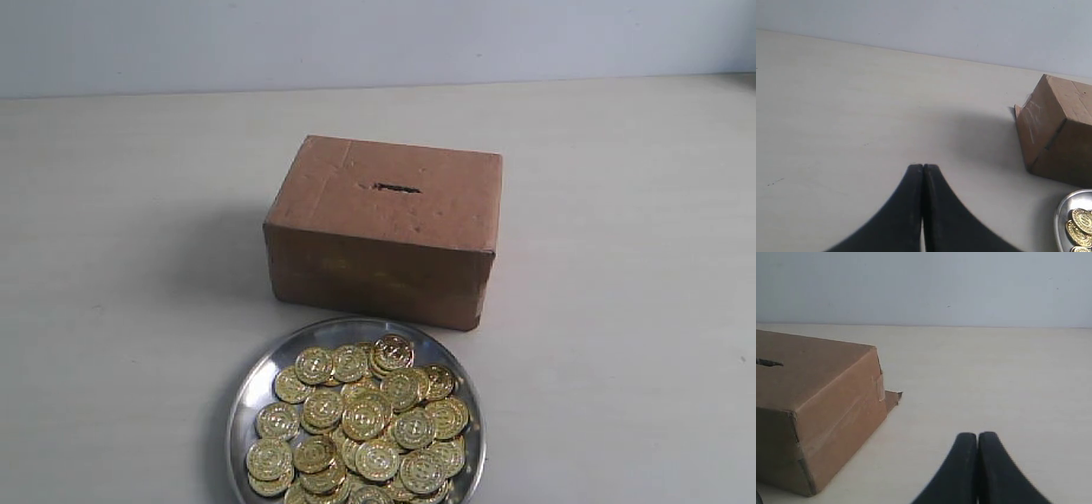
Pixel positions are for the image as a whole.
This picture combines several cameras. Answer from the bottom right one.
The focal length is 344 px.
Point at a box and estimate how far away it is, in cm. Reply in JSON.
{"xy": [817, 410], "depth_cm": 31.7}
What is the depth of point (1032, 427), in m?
0.42
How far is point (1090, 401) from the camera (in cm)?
46.7
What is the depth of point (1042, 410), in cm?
45.2
